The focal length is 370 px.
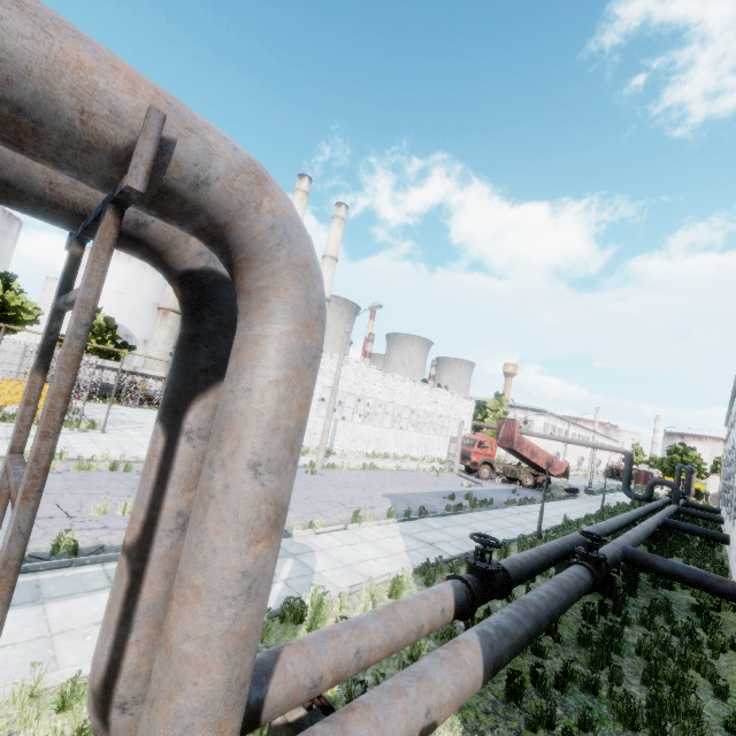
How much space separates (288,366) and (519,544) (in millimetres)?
15050

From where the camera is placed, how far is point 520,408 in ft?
214

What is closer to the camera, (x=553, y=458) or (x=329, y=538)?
(x=329, y=538)

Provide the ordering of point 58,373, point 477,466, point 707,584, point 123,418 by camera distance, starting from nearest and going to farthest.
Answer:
point 58,373 → point 707,584 → point 123,418 → point 477,466

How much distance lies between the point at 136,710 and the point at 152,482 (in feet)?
5.39

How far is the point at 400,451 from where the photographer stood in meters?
36.7

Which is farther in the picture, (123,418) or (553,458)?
(553,458)

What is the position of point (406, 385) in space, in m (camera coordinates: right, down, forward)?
(3.83, 1.77, 36.62)

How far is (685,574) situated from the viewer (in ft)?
37.0

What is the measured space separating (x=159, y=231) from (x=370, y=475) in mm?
22356

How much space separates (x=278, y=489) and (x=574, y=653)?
8.78 metres

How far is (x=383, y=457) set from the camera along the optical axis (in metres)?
33.3

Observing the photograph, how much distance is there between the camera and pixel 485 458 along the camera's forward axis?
107 feet

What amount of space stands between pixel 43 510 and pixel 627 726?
12.7m

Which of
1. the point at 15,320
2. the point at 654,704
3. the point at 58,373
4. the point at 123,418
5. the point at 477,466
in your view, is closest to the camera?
the point at 58,373

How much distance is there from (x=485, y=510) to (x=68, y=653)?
18295 millimetres

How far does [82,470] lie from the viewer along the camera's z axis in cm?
1283

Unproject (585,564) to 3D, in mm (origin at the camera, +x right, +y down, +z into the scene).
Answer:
(5441, 4895, 9188)

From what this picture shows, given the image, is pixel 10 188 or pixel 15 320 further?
pixel 15 320

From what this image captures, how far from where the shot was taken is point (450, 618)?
19.8ft

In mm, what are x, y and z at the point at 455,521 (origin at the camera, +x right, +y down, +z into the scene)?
(3892, 6792, 16281)

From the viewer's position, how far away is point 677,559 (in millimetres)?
17609

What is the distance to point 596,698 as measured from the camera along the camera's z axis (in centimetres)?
629
